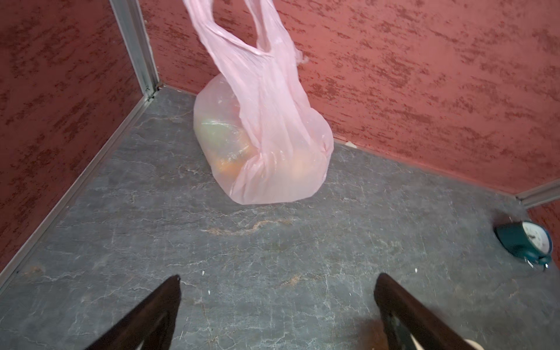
the plastic bag at [265, 137] left or right of hand - Left.
fingertip plane to the plastic bag at [265, 137] - 22 cm.
